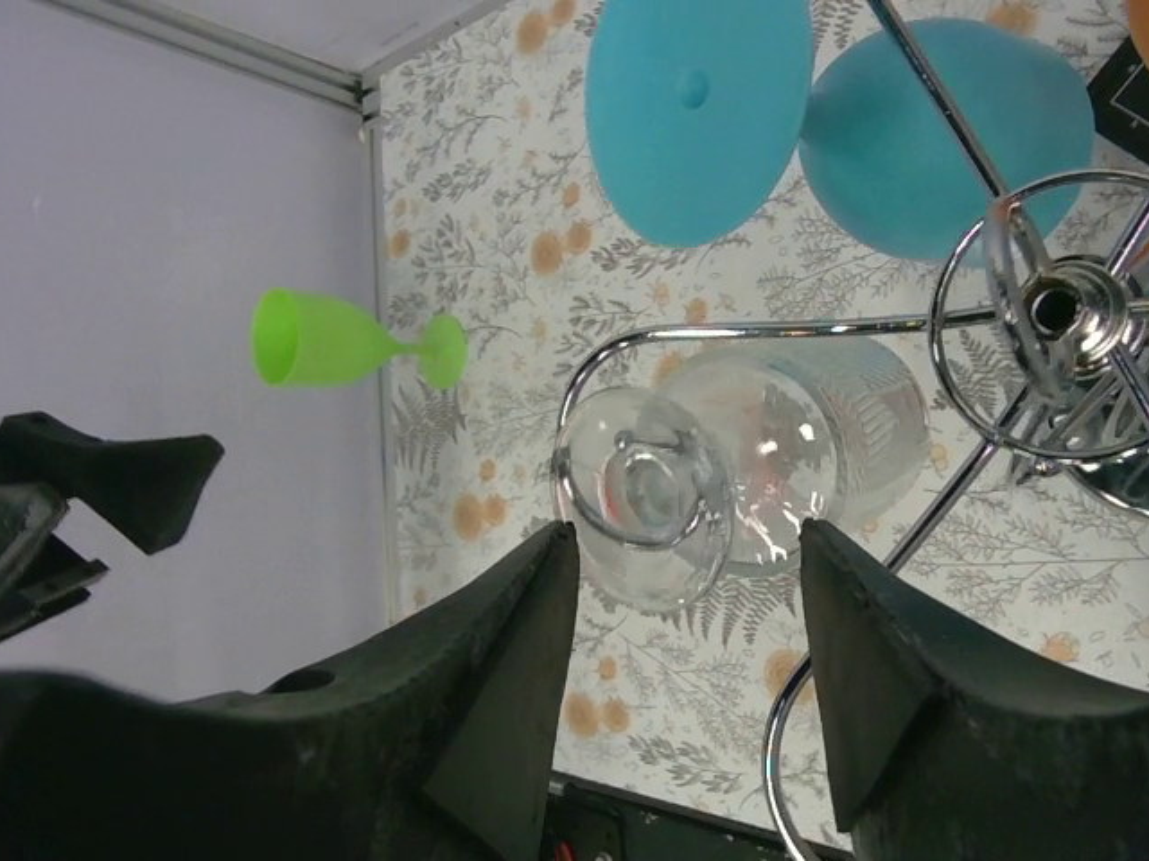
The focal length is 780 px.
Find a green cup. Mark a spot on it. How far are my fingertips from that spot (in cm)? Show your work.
Where the fingertips would meet: pixel (687, 535), depth ~ 14.9 cm
Green cup: pixel (322, 345), depth ~ 63.7 cm
Forward = object depth - fingertip depth = 63.7 - 14.9 = 48.8 cm
Right of the fingertips ~ -30.3 cm
Down from the fingertips ~ -9.6 cm
Total distance = sqrt(forward**2 + right**2 + down**2) = sqrt(48.8**2 + (-30.3)**2 + (-9.6)**2) = 58.2 cm
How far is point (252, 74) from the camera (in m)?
0.81
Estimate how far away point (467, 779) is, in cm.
7.8
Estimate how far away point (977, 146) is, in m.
0.16
